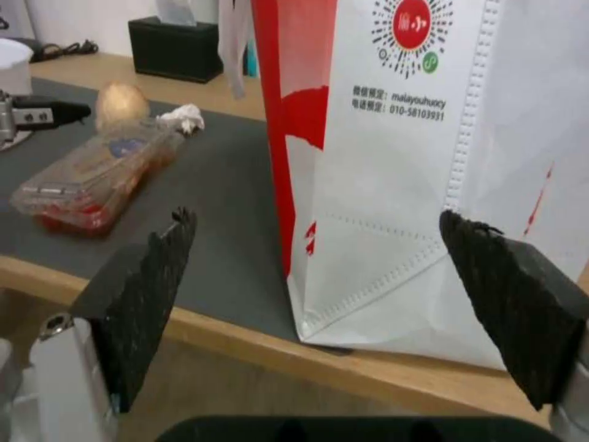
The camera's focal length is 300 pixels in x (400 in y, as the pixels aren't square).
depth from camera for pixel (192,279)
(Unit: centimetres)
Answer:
approx. 31.4 centimeters
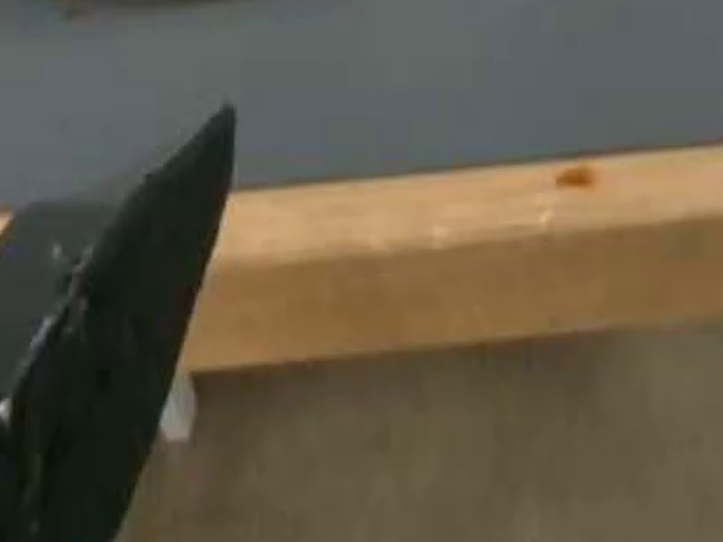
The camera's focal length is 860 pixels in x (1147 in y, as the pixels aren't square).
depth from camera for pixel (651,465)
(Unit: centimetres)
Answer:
approx. 99.6 centimeters
